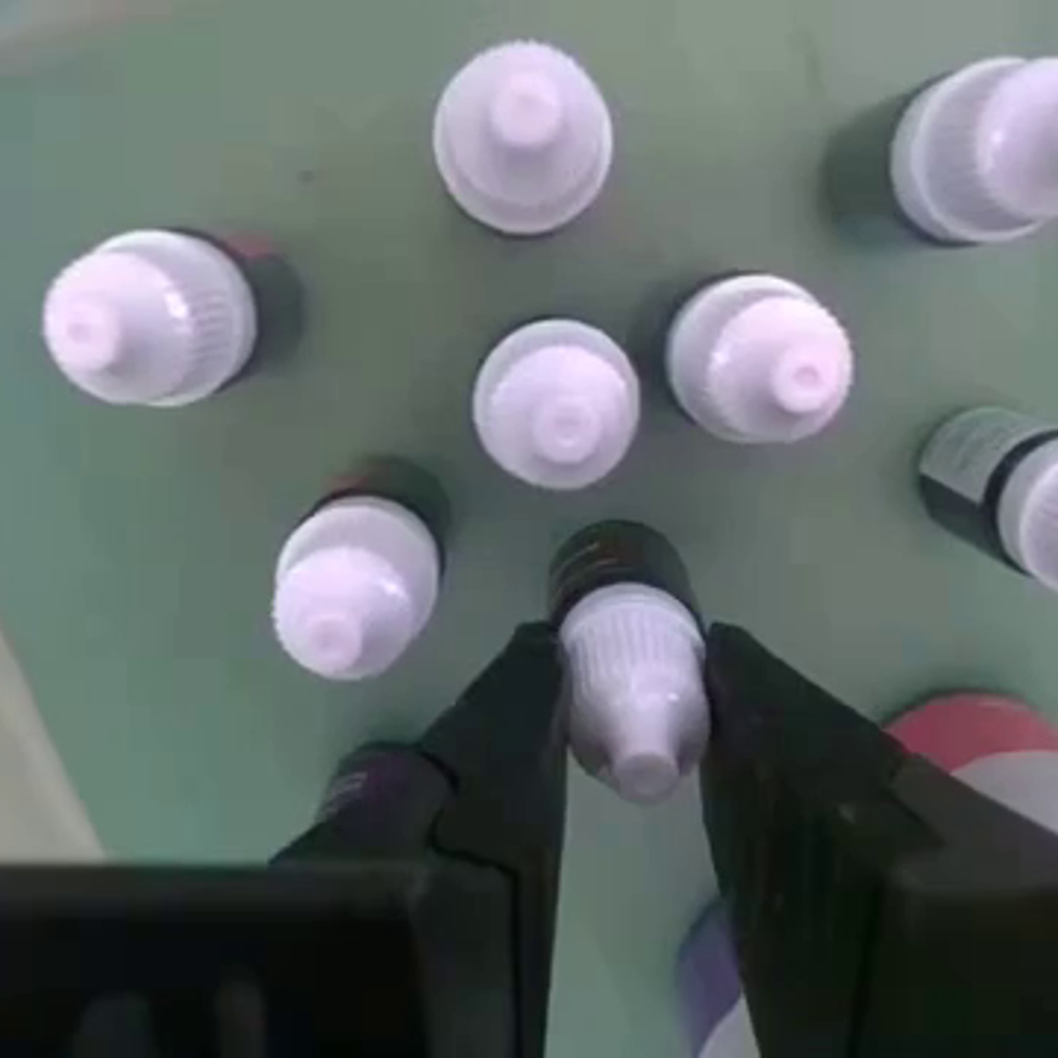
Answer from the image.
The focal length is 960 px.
Suppose the camera sits at the origin with axes x right, y down, z forward. Where, in inches, is the small white-capped bottle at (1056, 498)? (2.2, -0.1, 4.2)
